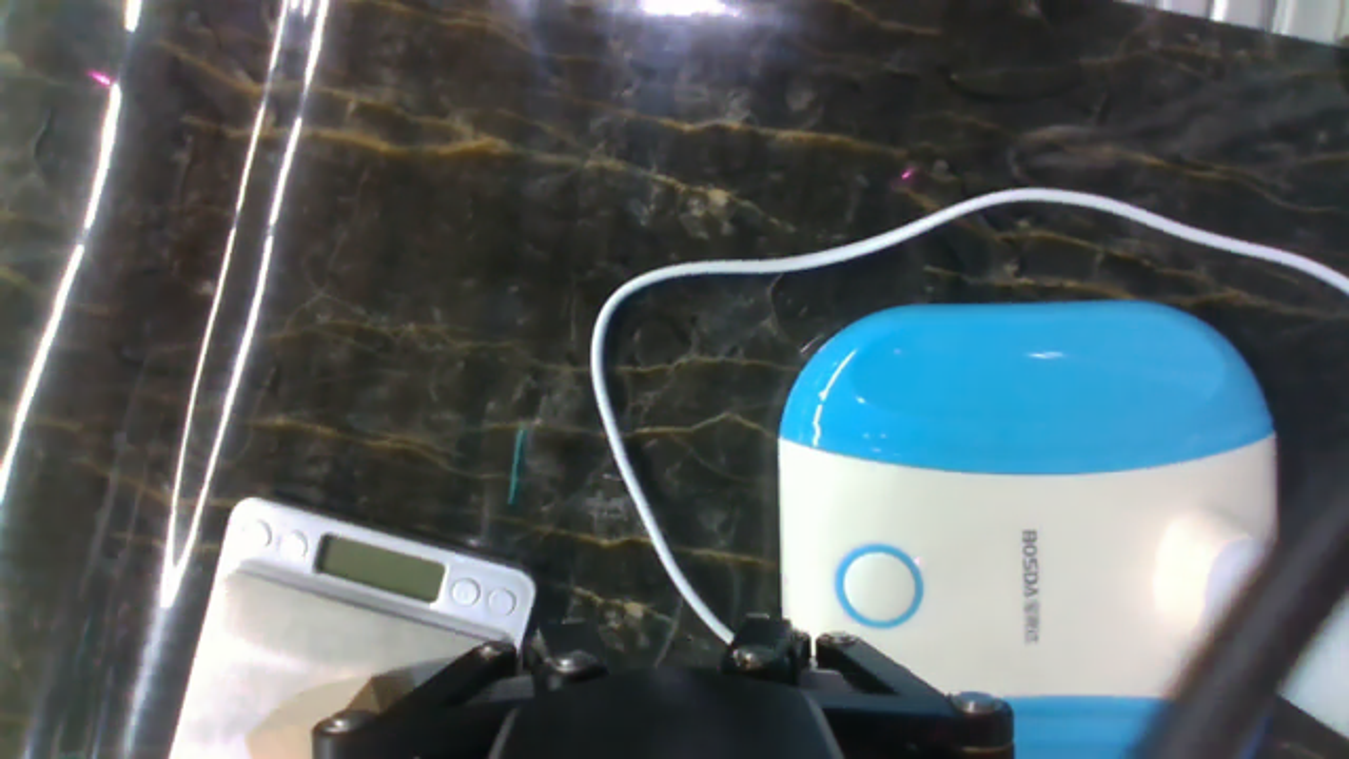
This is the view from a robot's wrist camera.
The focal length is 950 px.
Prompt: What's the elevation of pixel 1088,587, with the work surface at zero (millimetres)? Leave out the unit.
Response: 35

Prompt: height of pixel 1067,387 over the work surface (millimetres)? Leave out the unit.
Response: 28

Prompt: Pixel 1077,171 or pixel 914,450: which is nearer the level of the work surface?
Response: pixel 1077,171

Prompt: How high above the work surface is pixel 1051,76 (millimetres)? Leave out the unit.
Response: 0

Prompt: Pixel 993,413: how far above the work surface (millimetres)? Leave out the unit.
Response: 28

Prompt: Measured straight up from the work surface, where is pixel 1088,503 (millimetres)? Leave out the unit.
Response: 34

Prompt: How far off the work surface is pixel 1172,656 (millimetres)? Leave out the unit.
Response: 35

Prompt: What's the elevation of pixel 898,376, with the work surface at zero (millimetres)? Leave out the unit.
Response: 22

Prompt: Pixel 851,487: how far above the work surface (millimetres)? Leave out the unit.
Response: 24

